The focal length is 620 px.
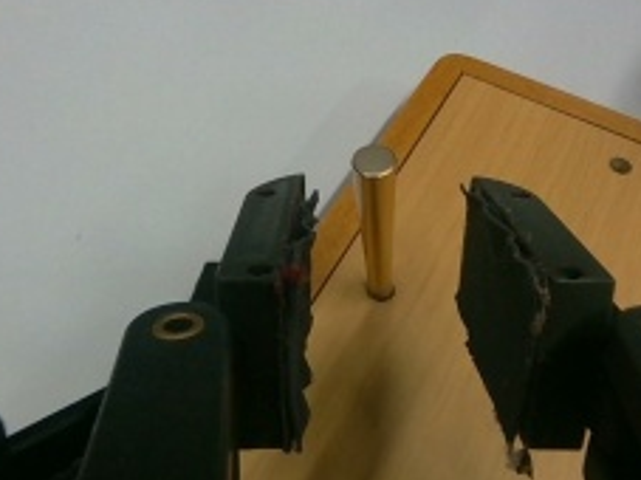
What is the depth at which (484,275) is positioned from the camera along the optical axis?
8.9 centimetres

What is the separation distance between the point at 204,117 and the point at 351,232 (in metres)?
0.076

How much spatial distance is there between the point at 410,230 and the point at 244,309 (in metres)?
0.081

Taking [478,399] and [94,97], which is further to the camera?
[94,97]

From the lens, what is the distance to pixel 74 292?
0.526 feet

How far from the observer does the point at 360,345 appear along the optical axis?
0.131 meters

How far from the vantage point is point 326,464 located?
118mm

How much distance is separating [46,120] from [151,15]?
5.9 centimetres

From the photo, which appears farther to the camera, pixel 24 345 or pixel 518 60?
pixel 518 60

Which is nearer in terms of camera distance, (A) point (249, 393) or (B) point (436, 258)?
(A) point (249, 393)

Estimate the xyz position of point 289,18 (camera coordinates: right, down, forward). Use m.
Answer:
(-0.011, -0.082, 0.224)

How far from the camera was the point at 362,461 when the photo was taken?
118 millimetres

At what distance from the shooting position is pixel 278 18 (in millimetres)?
224

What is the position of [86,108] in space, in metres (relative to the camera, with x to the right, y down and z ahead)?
(-0.075, -0.042, 0.196)

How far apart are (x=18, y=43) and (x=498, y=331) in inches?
7.87

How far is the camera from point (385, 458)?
11.8cm

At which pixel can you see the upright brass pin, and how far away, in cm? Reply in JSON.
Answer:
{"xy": [376, 221], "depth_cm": 11.4}

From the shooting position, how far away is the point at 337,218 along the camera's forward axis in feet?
0.489
